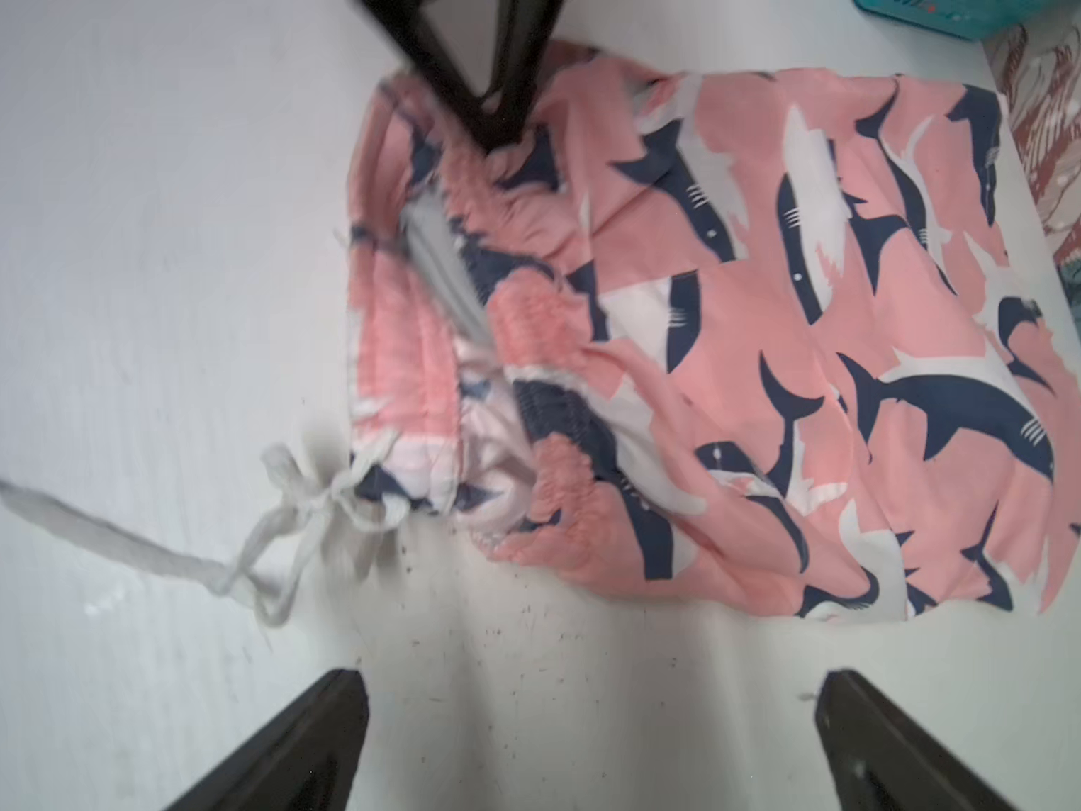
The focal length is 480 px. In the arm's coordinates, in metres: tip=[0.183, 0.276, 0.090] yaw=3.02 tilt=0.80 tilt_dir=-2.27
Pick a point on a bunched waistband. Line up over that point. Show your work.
Bunched waistband: pixel (540, 346)
Where the gripper would land: (473, 614)
Error right in the picture: about 0.008 m
Error up in the picture: about 0.083 m
Picture right, in the arm's axes = (cos(yaw), sin(yaw)) = (cos(3.02), sin(3.02)) = (-0.993, 0.121)
Picture up, in the arm's axes = (-sin(yaw), cos(yaw)) = (-0.121, -0.993)
Move = error right * picture right + error up * picture up = 0.008 * (-0.993, 0.121) + 0.083 * (-0.121, -0.993) = (-0.018, -0.081) m
Target = tip + move = (0.183, 0.276) + (-0.018, -0.081) = (0.165, 0.195) m
Distance to move = sqrt((-0.018)^2 + (-0.081)^2) = 0.083 m
Lined up before the move (within 0.02 m)? 0.083 >= 0.02, so no
